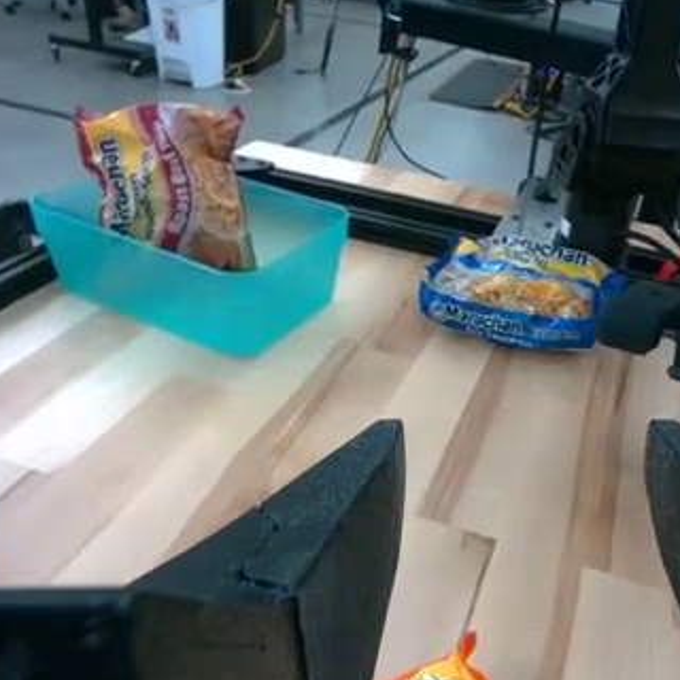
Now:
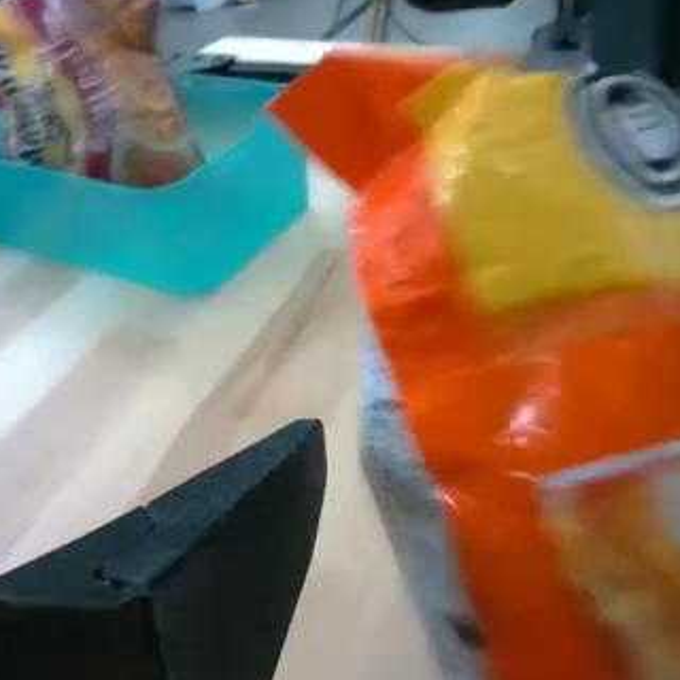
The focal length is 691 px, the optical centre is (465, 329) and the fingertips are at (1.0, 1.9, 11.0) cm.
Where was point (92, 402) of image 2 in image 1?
[159, 430]
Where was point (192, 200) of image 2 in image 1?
[252, 285]
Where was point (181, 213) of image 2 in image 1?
[241, 293]
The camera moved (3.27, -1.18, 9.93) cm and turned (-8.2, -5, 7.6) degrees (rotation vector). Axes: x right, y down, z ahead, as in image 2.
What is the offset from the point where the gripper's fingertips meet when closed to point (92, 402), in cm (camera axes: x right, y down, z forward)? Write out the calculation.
Same point in image 1: (159, 430)
Lens distortion: small
With the camera's turn undone = (159, 430) rotated by (8.2, 5, -7.6) degrees = (241, 363)
Shift in x = 241 - 92 = 149 px
Pixels from centre = 241 - 465 = -224 px
Depth = (focal length * move right - pixels from centre * move ahead) / shift = (691 * 3.27 - (-224) * 9.93) / 149 = (2259.57 - (-2224.32)) / 149 = 4483.89 / 149 = 30.1 cm
Right of the camera ~ -16.4 cm
Down from the camera ~ 3.2 cm
From the fingertips = (right, down, depth) - fingertips = (-16.4, 3.2, 30.1) - (1.0, 1.9, 11.0) = (-17.4, 1.3, 19.1) cm
Between the fingers? no
